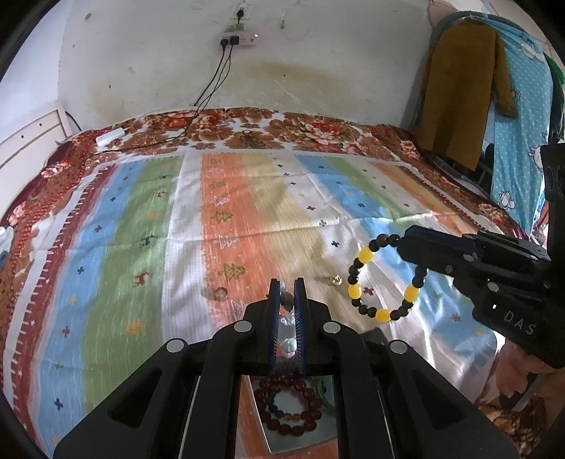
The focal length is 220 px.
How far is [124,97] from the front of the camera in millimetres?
664

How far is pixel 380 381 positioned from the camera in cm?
6.0

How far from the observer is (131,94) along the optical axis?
0.672m

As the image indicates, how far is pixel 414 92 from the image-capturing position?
1045 millimetres

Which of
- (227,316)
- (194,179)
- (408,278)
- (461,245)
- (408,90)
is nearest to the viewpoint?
(461,245)

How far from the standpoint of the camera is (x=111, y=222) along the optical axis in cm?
33.9

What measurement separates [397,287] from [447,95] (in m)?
1.241

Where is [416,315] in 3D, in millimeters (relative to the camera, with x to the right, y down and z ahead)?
(203, 129, 277)

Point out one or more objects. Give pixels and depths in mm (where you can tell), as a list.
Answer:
- shallow mirrored tray (300, 438)
- brown bead (221, 293): 281 mm
- dark red bead bracelet (290, 406)
- black-and-yellow bead bracelet (383, 279)

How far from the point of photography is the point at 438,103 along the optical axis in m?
0.853

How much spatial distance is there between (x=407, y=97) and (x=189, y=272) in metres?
1.555

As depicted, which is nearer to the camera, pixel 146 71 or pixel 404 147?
pixel 146 71

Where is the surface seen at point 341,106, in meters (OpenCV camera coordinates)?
(0.310, -0.710, 1.043)

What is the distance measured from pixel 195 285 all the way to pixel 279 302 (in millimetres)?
224

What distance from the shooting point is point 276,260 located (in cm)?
34.8

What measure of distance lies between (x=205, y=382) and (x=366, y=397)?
4.6 cm

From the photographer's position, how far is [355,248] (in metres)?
0.397

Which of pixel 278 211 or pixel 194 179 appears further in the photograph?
pixel 194 179
